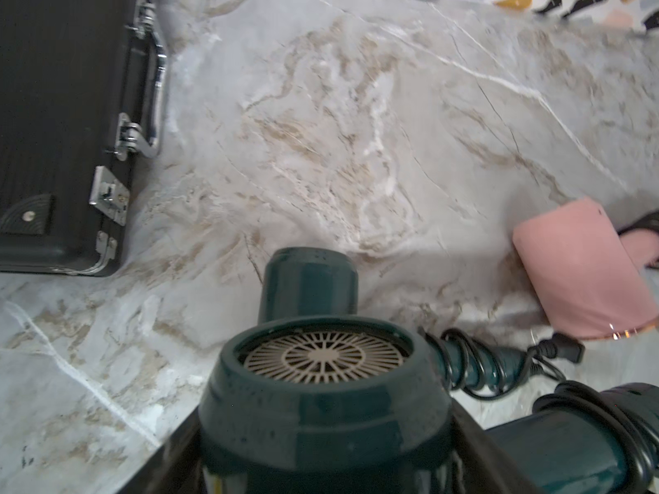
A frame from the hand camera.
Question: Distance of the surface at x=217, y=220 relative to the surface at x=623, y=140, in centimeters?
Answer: approximately 52.4 centimeters

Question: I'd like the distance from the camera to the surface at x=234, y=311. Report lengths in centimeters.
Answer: approximately 23.6 centimeters

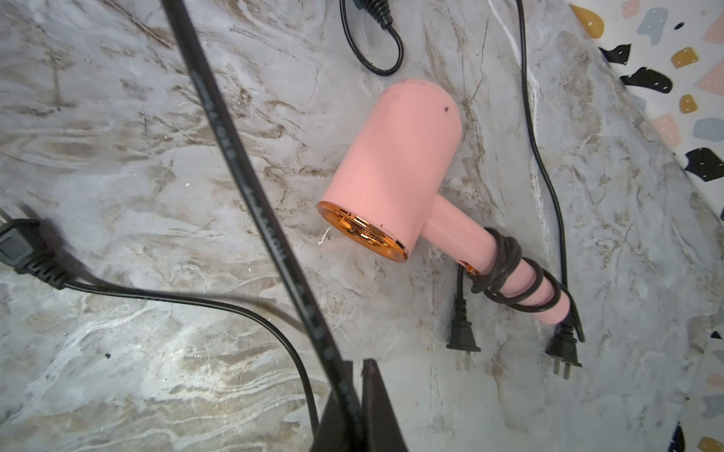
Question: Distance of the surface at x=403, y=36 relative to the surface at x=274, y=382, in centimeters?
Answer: approximately 31.3 centimeters

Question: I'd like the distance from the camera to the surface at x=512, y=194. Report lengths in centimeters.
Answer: approximately 28.3 centimeters

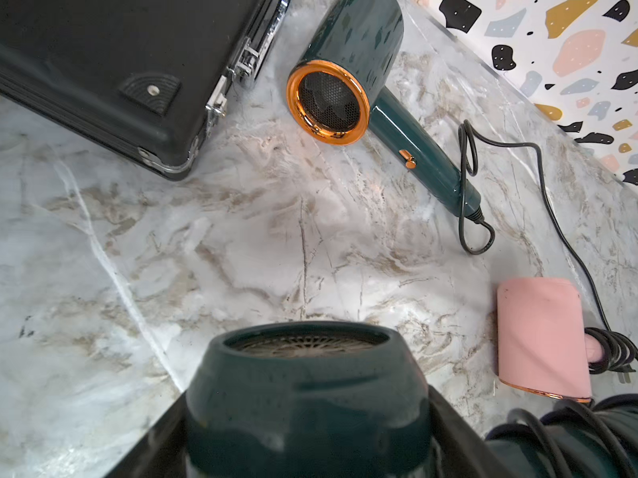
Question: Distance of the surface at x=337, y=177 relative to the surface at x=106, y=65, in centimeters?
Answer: approximately 18.7 centimeters

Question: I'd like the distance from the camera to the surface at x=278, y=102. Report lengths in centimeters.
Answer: approximately 25.6 centimeters

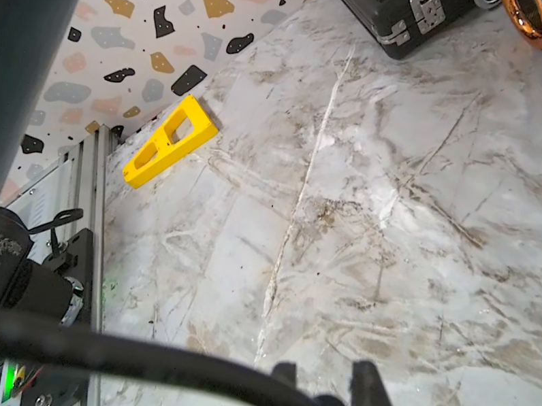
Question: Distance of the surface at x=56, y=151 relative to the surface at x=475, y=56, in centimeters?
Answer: approximately 64.5 centimeters

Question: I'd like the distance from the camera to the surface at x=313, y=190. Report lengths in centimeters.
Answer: approximately 42.7 centimeters

